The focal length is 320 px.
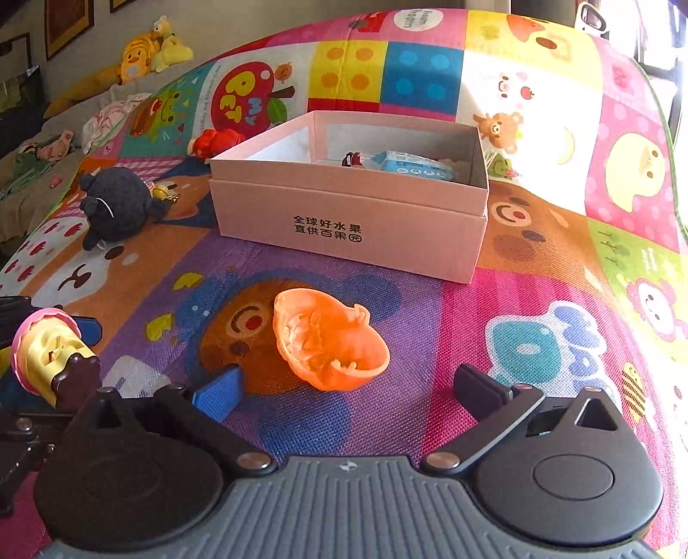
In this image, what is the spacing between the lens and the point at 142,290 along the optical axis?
0.208 m

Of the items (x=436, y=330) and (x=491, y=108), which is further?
(x=491, y=108)

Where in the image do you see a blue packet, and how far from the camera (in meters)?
[413, 166], 0.246 meters

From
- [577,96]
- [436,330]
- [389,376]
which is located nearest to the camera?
[389,376]

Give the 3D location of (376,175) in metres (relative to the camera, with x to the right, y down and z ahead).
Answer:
(0.017, -0.068, 0.180)

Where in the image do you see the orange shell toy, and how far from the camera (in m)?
(329, 340), 0.136 m

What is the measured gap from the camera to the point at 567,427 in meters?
0.060

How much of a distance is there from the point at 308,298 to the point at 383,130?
0.276 m

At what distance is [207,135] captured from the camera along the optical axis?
15.15 inches

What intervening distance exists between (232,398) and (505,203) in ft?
1.013

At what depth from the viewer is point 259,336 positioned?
0.176 metres

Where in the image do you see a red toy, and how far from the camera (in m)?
(217,142), 0.375 m

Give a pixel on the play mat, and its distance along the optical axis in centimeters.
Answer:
(538, 301), 18.8 centimeters

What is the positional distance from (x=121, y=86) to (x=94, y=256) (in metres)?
1.479

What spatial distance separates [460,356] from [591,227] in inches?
12.59

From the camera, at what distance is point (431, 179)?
0.171 metres

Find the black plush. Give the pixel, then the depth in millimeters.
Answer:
(116, 207), 230 millimeters

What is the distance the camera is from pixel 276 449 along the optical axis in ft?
0.417

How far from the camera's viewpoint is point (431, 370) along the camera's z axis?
158mm

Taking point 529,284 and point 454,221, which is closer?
point 454,221

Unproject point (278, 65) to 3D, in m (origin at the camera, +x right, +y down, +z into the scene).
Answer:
(-0.101, -0.329, 0.376)

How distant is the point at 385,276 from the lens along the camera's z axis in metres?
0.215

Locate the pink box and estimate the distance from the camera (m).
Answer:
(353, 215), 0.200 m
